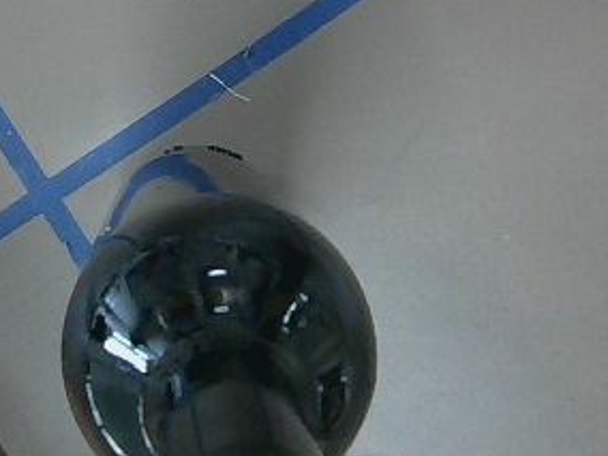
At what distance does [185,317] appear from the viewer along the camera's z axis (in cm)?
20.0

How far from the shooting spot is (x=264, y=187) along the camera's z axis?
0.391 m

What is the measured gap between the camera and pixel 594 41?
0.379 meters

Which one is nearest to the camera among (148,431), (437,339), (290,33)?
(148,431)

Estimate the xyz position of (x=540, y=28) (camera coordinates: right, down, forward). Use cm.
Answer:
(8.8, -7.5, 37.8)

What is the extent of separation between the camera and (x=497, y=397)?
0.408 m

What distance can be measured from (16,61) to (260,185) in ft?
0.358

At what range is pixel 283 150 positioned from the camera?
1.272 feet

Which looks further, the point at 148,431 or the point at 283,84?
the point at 283,84

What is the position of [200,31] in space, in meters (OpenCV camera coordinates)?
(-0.040, -0.076, 0.378)

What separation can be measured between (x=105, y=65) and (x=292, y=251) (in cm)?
19.6

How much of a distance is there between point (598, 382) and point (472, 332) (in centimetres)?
5.2

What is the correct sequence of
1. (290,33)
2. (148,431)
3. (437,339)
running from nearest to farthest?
(148,431) < (290,33) < (437,339)

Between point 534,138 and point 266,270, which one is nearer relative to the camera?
point 266,270

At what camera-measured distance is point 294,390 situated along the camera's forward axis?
0.180 meters

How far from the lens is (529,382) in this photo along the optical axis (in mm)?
406

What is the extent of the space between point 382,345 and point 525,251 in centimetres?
6.6

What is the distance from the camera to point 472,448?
16.22 inches

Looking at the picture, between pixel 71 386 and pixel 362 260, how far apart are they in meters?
0.196

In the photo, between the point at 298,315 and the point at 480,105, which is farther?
the point at 480,105

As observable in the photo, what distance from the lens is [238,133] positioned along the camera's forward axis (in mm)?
387

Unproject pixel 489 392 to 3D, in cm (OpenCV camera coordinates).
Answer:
(7.2, 6.4, 40.7)

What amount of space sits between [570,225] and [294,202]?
10.5cm
